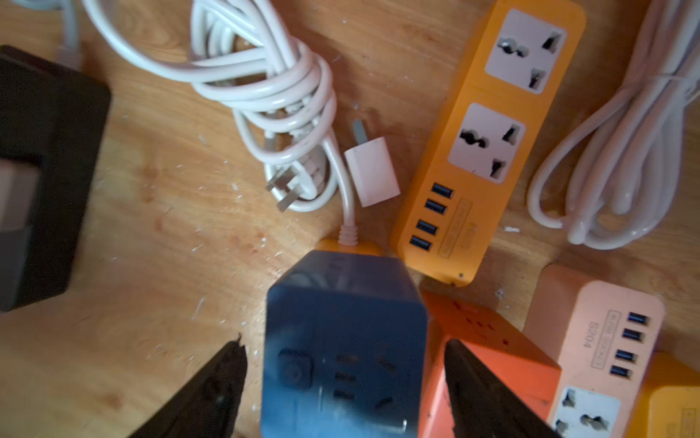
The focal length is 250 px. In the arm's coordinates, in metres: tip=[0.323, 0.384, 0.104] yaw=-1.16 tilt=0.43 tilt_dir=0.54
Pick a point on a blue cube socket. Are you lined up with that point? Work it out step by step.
Blue cube socket: pixel (346, 311)
Spot straight below the gripper: (344, 353)
Offset right in the picture ≈ 0.002 m
Offset up in the picture ≈ 0.019 m
Picture right, in the arm's axes = (cos(yaw), sin(yaw)) = (cos(-1.16), sin(-1.16)) = (0.399, -0.917)
Picture up, in the arm's axes = (-sin(yaw), cos(yaw)) = (0.917, 0.399)
Move = offset right * picture right + offset up * picture up = 0.002 * (0.399, -0.917) + 0.019 * (0.917, 0.399) = (0.018, 0.006) m
New position = tip + move = (0.323, 0.384) + (0.018, 0.006) = (0.341, 0.390) m
Distance to move = sqrt(0.018^2 + 0.006^2) = 0.019 m
Lined up (within 0.02 m)? 0.019 < 0.02, so yes
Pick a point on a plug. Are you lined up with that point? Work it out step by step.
Plug: pixel (368, 158)
Spot straight below the gripper: (344, 353)
Offset right in the picture ≈ 0.011 m
Offset up in the picture ≈ 0.079 m
Picture right, in the arm's axes = (cos(yaw), sin(yaw)) = (cos(-1.16), sin(-1.16)) = (0.399, -0.917)
Picture up, in the arm's axes = (-sin(yaw), cos(yaw)) = (0.917, 0.399)
Move = offset right * picture right + offset up * picture up = 0.011 * (0.399, -0.917) + 0.079 * (0.917, 0.399) = (0.077, 0.021) m
New position = tip + move = (0.323, 0.384) + (0.077, 0.021) = (0.400, 0.405) m
Distance to move = sqrt(0.077^2 + 0.021^2) = 0.080 m
Lined up (within 0.02 m)? 0.080 >= 0.02, so no
